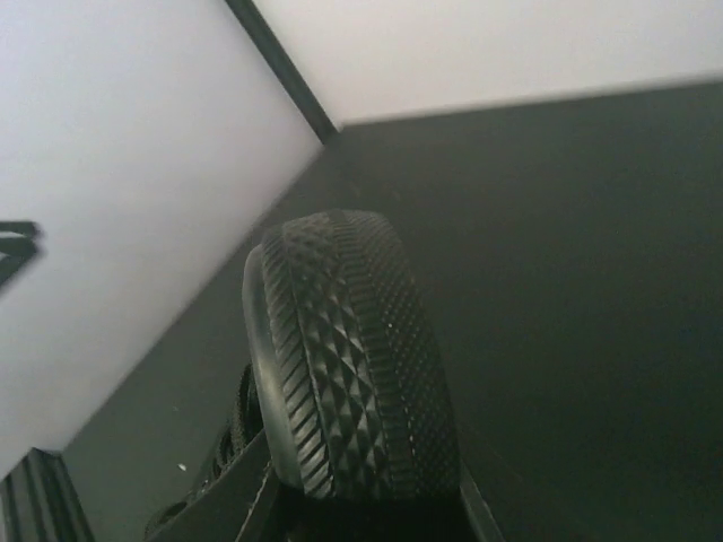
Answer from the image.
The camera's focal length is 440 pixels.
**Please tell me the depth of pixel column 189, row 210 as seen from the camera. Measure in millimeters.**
Roughly 747 millimeters

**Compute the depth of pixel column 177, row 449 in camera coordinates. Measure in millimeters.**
Roughly 488 millimeters

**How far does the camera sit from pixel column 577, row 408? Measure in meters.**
Roughly 0.301 meters

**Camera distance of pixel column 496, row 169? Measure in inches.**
Roughly 20.2 inches

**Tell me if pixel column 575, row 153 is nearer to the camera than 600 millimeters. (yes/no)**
Yes

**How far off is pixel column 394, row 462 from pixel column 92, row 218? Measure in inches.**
Roughly 28.4 inches

